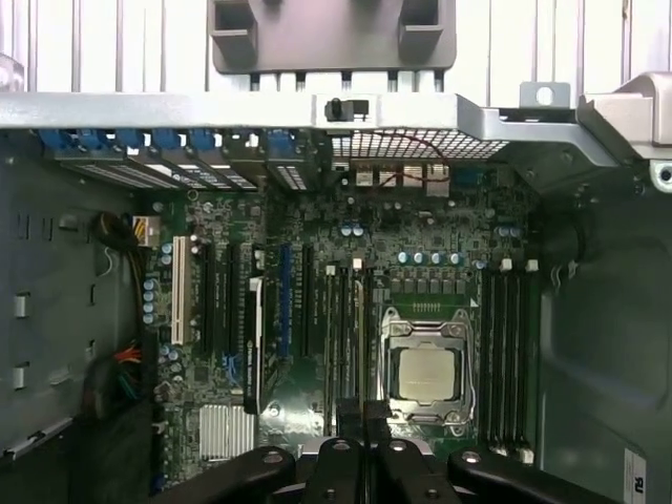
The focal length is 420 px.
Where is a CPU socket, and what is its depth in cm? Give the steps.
Position in the image: (427, 380)
Edge pixels: (427, 321), (427, 423)
Size in pixels = 423 - 321 = 102 px
Actual size ≈ 8.1 cm
Distance from the camera = focal length · actual size / size in pixels = 420 · 8.1 / 102 = 33.4 cm
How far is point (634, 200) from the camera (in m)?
0.22
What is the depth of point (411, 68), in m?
0.35
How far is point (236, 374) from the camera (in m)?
0.34
